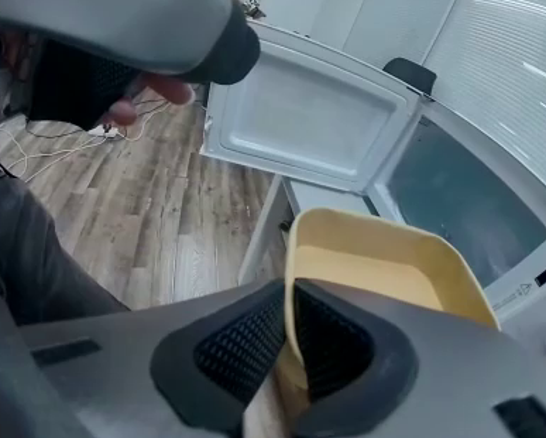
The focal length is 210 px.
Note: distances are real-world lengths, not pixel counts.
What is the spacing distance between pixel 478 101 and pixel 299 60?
1099 millimetres

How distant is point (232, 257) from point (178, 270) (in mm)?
259

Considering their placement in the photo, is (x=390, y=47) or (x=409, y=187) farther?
(x=390, y=47)

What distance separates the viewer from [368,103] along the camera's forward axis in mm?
296

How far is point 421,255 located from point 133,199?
1.305m

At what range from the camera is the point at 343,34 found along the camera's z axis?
5.232 feet

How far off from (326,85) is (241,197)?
110.3 cm

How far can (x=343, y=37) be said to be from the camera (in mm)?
1599

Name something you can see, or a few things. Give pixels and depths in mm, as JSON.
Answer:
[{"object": "container", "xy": [387, 277], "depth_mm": 163}]

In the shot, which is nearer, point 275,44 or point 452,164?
point 275,44

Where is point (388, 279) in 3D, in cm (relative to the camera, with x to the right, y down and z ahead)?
(9.3, 5.3, 16.2)

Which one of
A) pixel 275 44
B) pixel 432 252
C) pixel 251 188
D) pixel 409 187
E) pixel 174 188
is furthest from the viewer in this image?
pixel 251 188

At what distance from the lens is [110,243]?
3.001ft

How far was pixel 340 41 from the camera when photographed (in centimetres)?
165.0

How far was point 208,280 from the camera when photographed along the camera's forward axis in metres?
0.979

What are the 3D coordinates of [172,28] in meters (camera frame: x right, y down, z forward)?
(-0.021, -0.036, 0.030)

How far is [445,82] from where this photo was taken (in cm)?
79.7

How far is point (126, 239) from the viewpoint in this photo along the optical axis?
0.956 meters
